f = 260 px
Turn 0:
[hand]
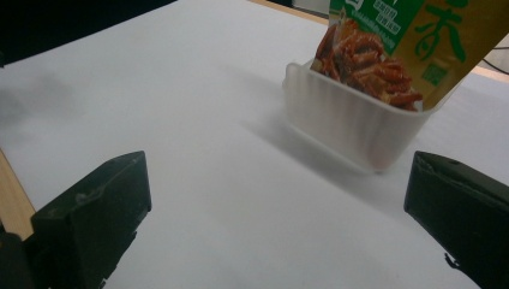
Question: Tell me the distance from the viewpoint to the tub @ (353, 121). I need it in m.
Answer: I'd say 0.235 m.

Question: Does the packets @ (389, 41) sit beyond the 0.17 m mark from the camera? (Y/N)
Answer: Y

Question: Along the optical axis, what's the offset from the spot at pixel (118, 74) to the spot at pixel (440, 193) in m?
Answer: That's about -0.331 m.

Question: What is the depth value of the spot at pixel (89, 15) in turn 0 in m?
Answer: The depth is 0.714 m.

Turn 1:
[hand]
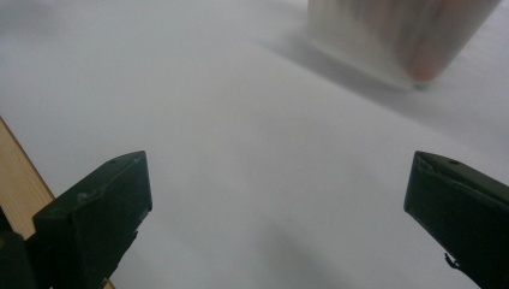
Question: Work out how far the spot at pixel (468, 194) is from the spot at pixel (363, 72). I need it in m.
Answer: Roughly 0.196 m.

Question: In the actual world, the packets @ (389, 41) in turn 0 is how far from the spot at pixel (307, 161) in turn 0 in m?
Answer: I'd say 0.134 m.

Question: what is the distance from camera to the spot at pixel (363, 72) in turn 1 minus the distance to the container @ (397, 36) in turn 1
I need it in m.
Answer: 0.035 m farther.

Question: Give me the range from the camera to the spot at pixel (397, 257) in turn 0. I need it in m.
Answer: The spot at pixel (397, 257) in turn 0 sits about 0.216 m away.

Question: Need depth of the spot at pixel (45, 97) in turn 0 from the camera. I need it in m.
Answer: The spot at pixel (45, 97) in turn 0 sits about 0.379 m away.

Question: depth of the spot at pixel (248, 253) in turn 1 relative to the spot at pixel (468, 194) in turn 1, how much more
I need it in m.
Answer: 0.088 m, approximately.

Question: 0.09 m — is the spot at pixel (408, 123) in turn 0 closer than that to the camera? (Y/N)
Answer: N

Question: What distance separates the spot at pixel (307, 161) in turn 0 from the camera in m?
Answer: About 0.280 m.

